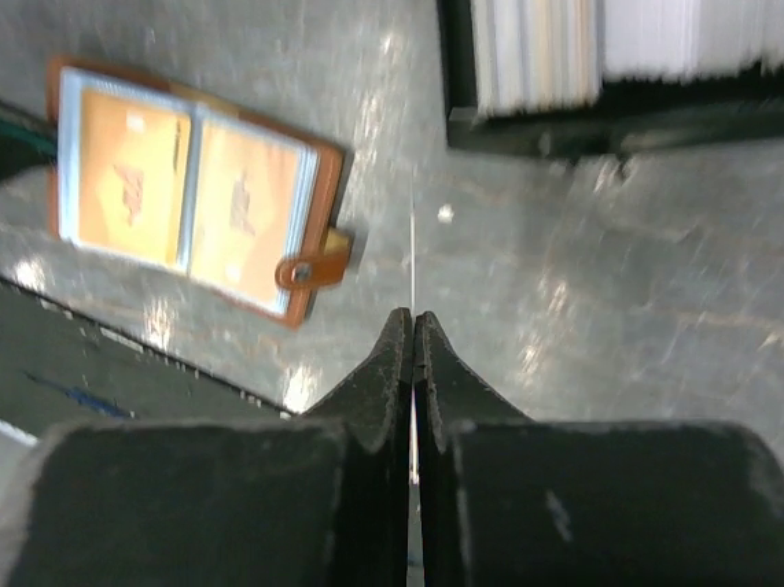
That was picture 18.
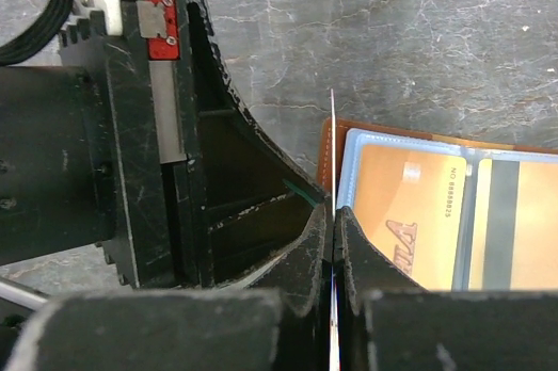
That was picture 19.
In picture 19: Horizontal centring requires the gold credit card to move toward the left.
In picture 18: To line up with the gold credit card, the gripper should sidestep left.
